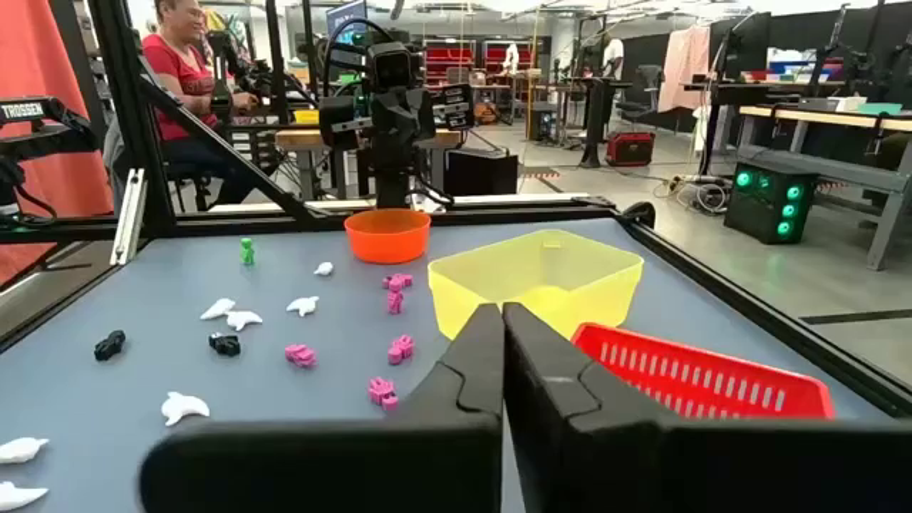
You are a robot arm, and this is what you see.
Give me the fingertip distance to the yellow bin seen at 549,270. 420 mm
For pointing straight at the white curved trinket seen at 181,405, is the needed shift up or down in the camera frame? Down
left or right of the gripper, the white curved trinket seen at 181,405? Left
